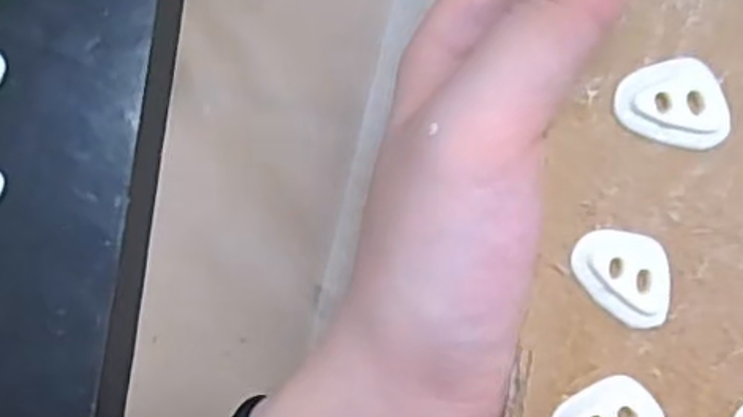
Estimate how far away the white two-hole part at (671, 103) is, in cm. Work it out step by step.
Endpoints: (612, 109), (730, 110)
Actual size ≈ 2.4 cm
Size in the image = √((730 - 612)² + (110 - 109)²) = 118 px
Focal length ≈ 900 px
Depth = focal length · actual size / size in the image = 900 · 2.4 / 118 = 18.3 cm
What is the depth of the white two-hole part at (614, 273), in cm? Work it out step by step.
Endpoints: (570, 268), (670, 268)
Actual size ≈ 2.1 cm
Size in the image = 670 - 570 = 100 px
Depth = focal length · actual size / size in the image = 900 · 2.1 / 100 = 18.9 cm
